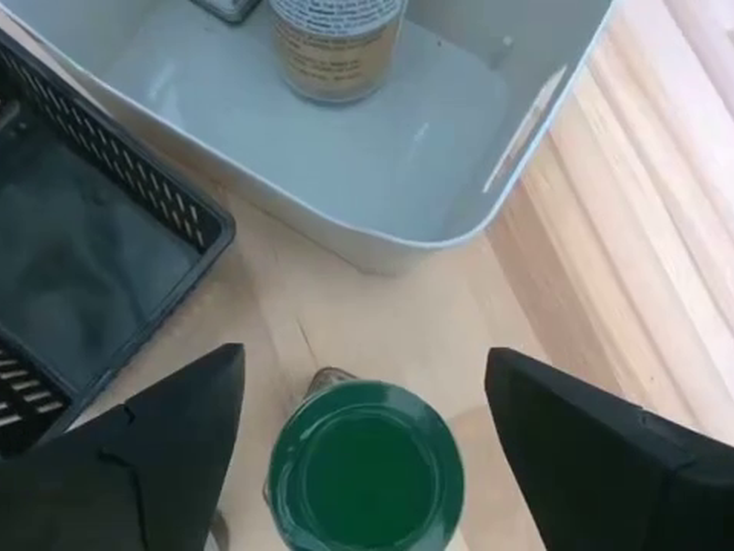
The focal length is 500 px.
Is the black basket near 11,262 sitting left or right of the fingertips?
Left.

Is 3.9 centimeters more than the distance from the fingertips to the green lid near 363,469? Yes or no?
Yes.

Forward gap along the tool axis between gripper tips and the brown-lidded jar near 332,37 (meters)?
0.116 meters.

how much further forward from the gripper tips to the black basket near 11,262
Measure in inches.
4.6 inches.

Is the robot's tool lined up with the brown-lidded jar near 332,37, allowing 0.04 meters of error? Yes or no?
No.

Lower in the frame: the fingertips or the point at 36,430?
The point at 36,430.

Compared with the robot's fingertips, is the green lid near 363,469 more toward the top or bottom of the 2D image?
Bottom.

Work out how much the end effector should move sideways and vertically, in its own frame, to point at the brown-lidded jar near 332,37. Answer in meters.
Left 0.009 meters, then up 0.076 meters.

